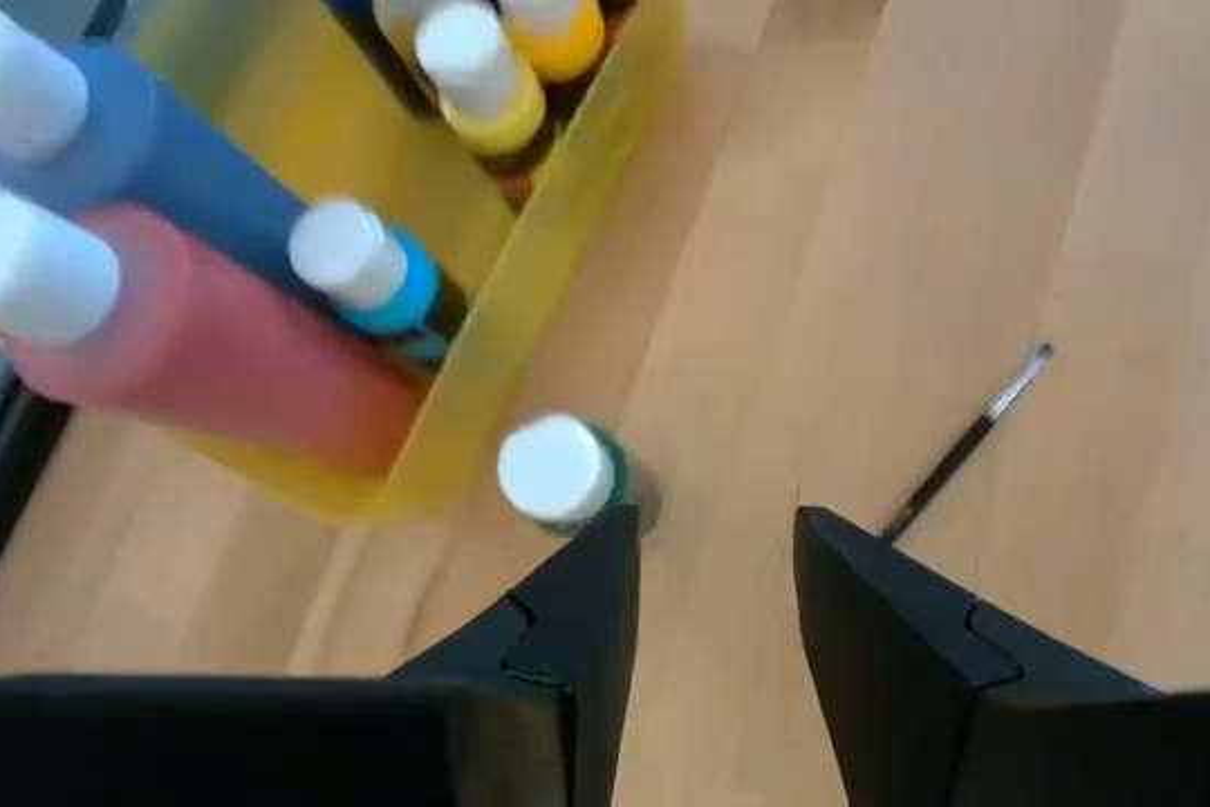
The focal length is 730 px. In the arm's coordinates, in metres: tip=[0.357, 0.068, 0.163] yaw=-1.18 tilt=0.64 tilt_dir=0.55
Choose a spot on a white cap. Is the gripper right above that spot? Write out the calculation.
White cap: pixel (21, 270)
Going straight down, the gripper lands at: (730, 586)
Error right in the picture ≈ -0.135 m
Error up in the picture ≈ 0.056 m
Picture right, in the arm's axes = (cos(yaw), sin(yaw)) = (cos(-1.18), sin(-1.18)) = (0.381, -0.925)
Picture up, in the arm's axes = (-sin(yaw), cos(yaw)) = (0.925, 0.381)
Move = error right × picture right + error up × picture up = -0.135 × (0.381, -0.925) + 0.056 × (0.925, 0.381) = (0.000, 0.146) m
Target = tip + move = (0.357, 0.068) + (0.000, 0.146) = (0.357, 0.214) m
Distance to move = √(0.000² + 0.146²) = 0.146 m
Lined up (within 0.02 m)? 0.146 ≥ 0.02, so no
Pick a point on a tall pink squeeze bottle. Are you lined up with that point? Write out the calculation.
Tall pink squeeze bottle: pixel (151, 332)
Going straight down, the gripper lands at: (730, 586)
Error right in the picture ≈ -0.128 m
Error up in the picture ≈ 0.052 m
Picture right, in the arm's axes = (cos(yaw), sin(yaw)) = (cos(-1.18), sin(-1.18)) = (0.381, -0.925)
Picture up, in the arm's axes = (-sin(yaw), cos(yaw)) = (0.925, 0.381)
Move = error right × picture right + error up × picture up = -0.128 × (0.381, -0.925) + 0.052 × (0.925, 0.381) = (-0.001, 0.138) m
Target = tip + move = (0.357, 0.068) + (-0.001, 0.138) = (0.356, 0.206) m
Distance to move = √((-0.001)² + 0.138²) = 0.138 m
Lined up (within 0.02 m)? 0.138 ≥ 0.02, so no
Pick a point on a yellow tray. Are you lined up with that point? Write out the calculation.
Yellow tray: pixel (265, 66)
Going straight down, the gripper lands at: (730, 586)
Error right in the picture ≈ -0.213 m
Error up in the picture ≈ 0.245 m
Picture right, in the arm's axes = (cos(yaw), sin(yaw)) = (cos(-1.18), sin(-1.18)) = (0.381, -0.925)
Picture up, in the arm's axes = (-sin(yaw), cos(yaw)) = (0.925, 0.381)
Move = error right × picture right + error up × picture up = -0.213 × (0.381, -0.925) + 0.245 × (0.925, 0.381) = (0.145, 0.290) m
Target = tip + move = (0.357, 0.068) + (0.145, 0.290) = (0.502, 0.358) m
Distance to move = √(0.145² + 0.290²) = 0.324 m
Lined up (within 0.02 m)? 0.324 ≥ 0.02, so no
